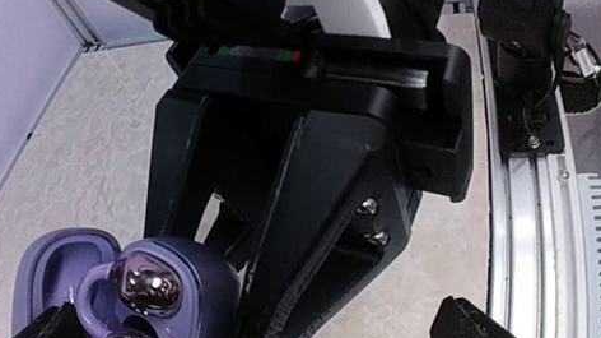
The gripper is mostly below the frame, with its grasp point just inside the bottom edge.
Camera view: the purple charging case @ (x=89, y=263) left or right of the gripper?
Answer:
left
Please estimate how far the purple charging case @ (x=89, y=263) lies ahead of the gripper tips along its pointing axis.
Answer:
0.4 in
